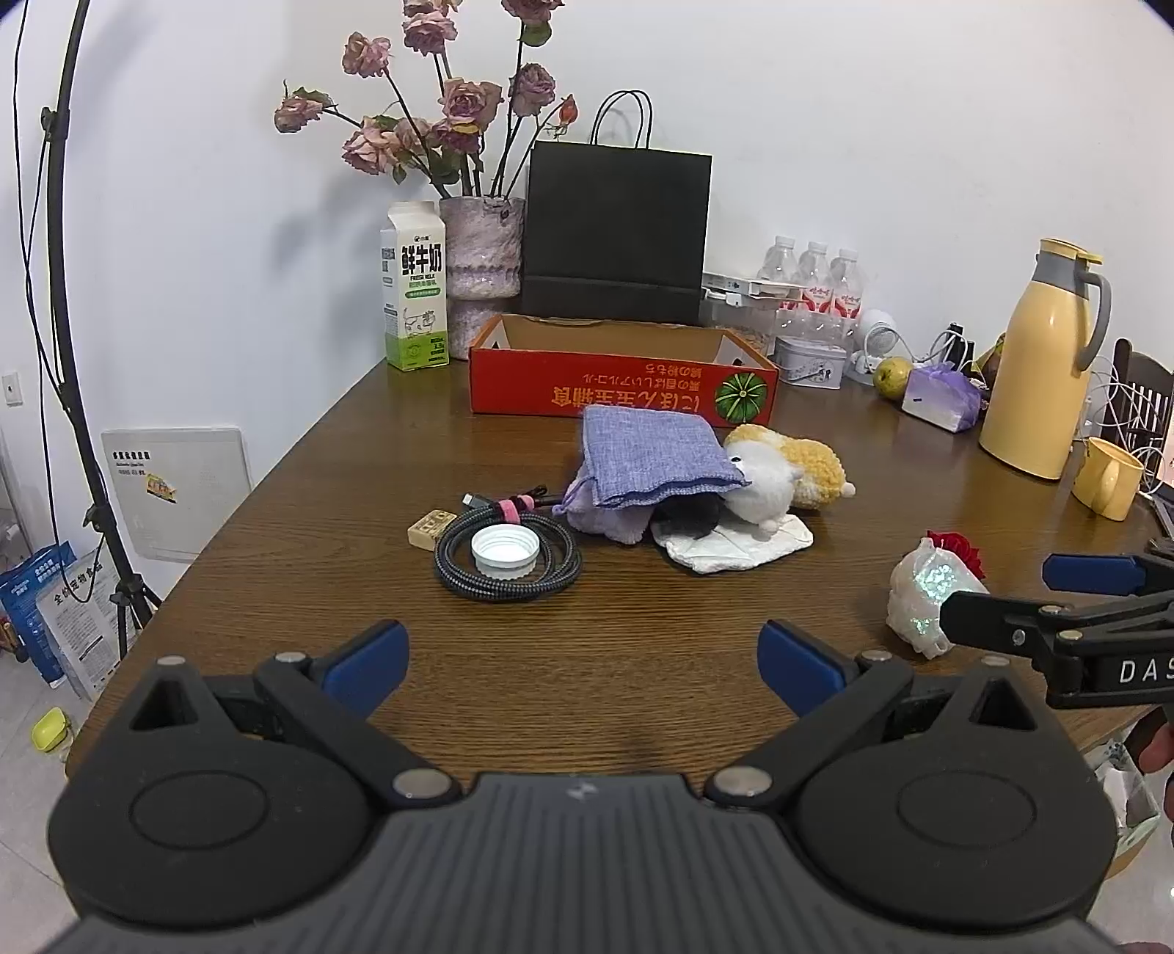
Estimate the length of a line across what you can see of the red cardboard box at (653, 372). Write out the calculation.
True size ≈ 32.1 cm
Edge pixels: (470, 362), (776, 380)
Apparent size = √((776 - 470)² + (380 - 362)²) = 307 px
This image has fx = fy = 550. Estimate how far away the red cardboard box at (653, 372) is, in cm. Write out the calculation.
Distance from the camera = focal length × true size / apparent size = 550 × 32.1 / 307 = 57.5 cm
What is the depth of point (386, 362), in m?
0.754
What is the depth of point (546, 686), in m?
0.250
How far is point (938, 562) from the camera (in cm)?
25.6
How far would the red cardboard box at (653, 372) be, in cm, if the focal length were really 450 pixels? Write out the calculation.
Distance from the camera = focal length × true size / apparent size = 450 × 32.1 / 307 = 47.1 cm
